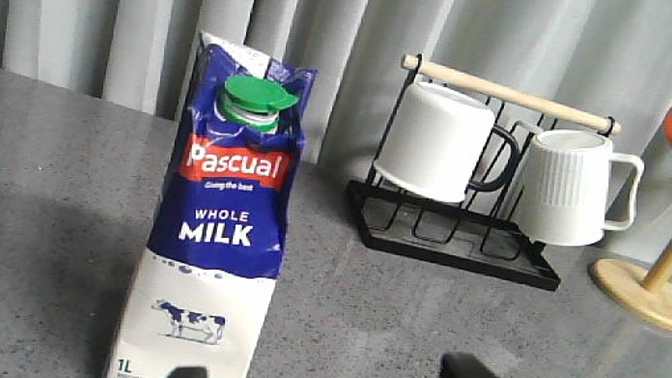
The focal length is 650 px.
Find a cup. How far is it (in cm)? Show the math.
Position in the image: (568, 161)
Opposite edges: (572, 245), (586, 132)
Size in the image = √((586 − 572)² + (245 − 132)²) = 114 px
Real size ≈ 11.3 cm
Distance from the camera = focal length × real size / size in the image = 650 × 11.3 / 114 = 64.4 cm
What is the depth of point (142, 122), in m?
0.715
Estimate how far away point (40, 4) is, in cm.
67.0
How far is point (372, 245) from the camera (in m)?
0.648
